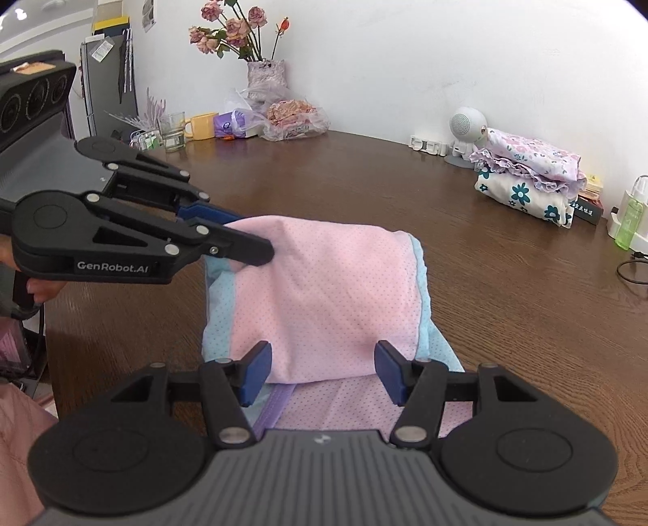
Operator: Find the depth of the spot at 117,251. (Unit: centimetres)
Robot: 10
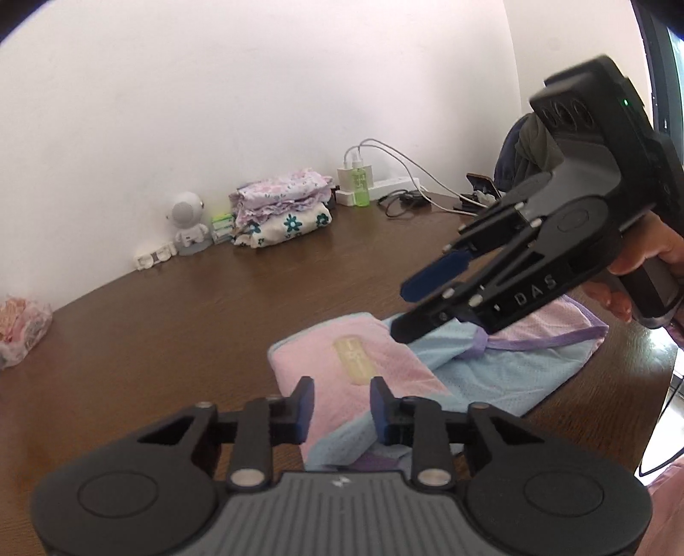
Operator: Find the depth of the spot at 394,301. (Unit: centimetres)
Robot: 34
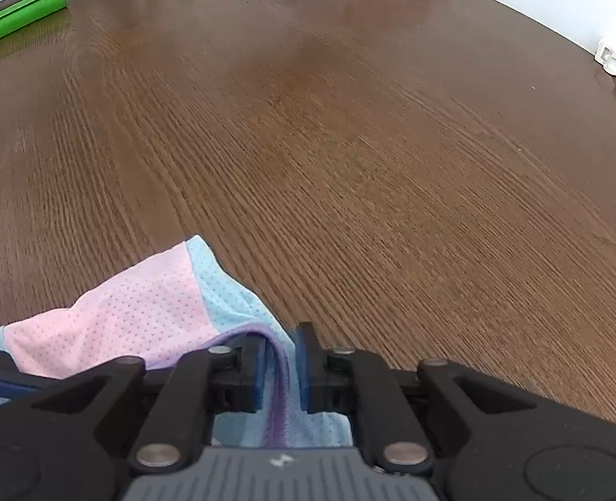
Operator: Find the depth of the spot at 479,172. (Unit: centimetres)
Robot: 25
